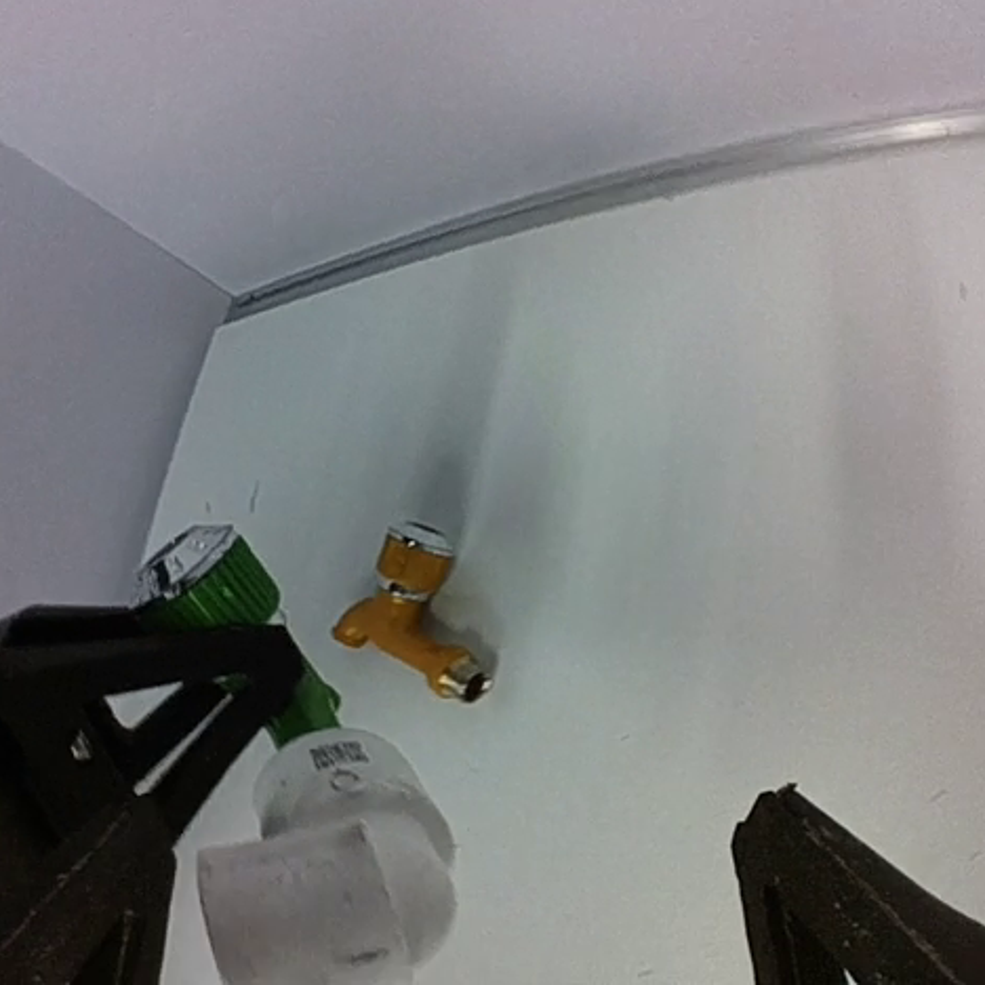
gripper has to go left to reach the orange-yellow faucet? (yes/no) yes
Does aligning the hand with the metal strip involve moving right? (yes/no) yes
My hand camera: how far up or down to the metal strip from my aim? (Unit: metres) 0.071 metres up
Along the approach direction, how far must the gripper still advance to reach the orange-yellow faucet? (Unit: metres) 0.262 metres
